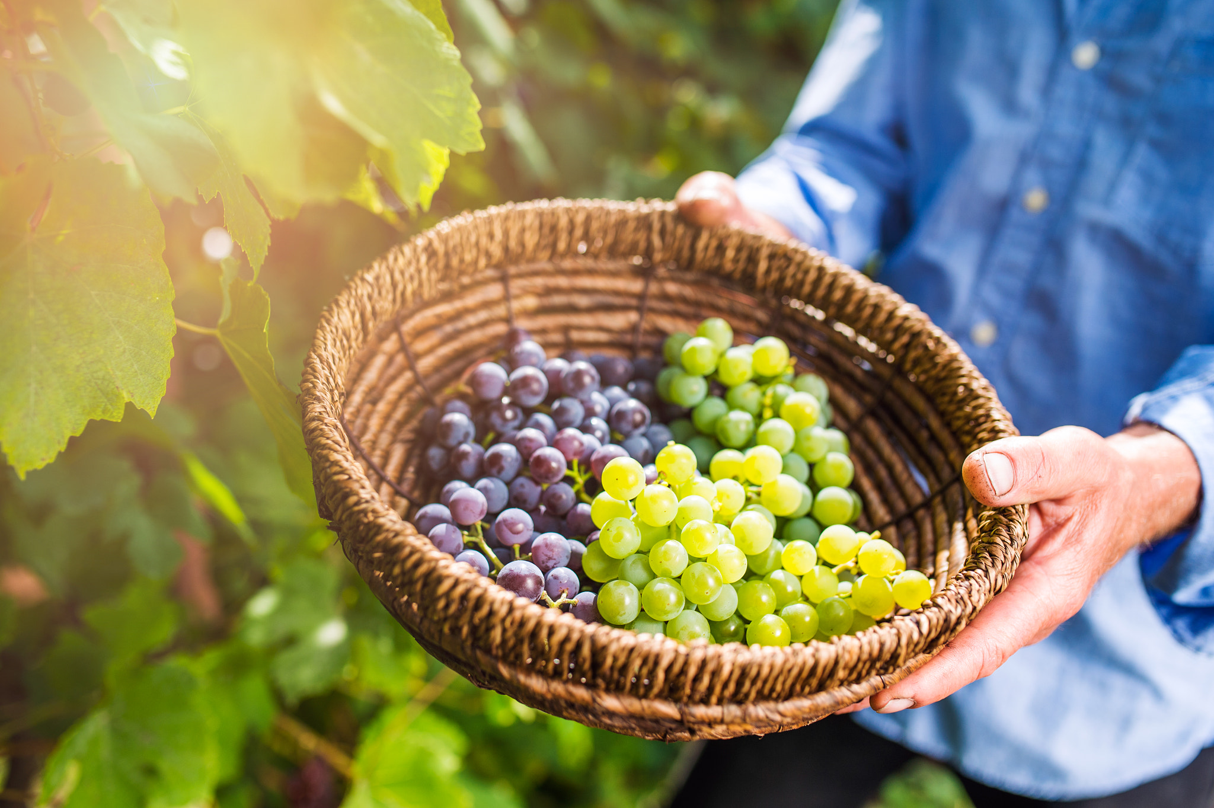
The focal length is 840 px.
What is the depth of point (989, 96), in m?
0.502
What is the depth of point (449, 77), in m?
0.250
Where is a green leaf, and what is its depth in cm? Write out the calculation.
Location: (266, 380)
Opposite edges: (232, 280), (312, 506)
Size in the image = √((312 - 232)² + (506 - 280)²) = 240 px
Physical size ≈ 9.4 cm
Depth = focal length × physical size / size in the image = 840 × 9.4 / 240 = 32.9 cm
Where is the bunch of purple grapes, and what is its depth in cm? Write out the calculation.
Location: (537, 462)
Opposite edges: (481, 571), (590, 355)
Size in the image = √((590 - 481)² + (571 - 355)²) = 242 px
Physical size ≈ 11.1 cm
Depth = focal length × physical size / size in the image = 840 × 11.1 / 242 = 38.5 cm
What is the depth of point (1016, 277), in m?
0.507
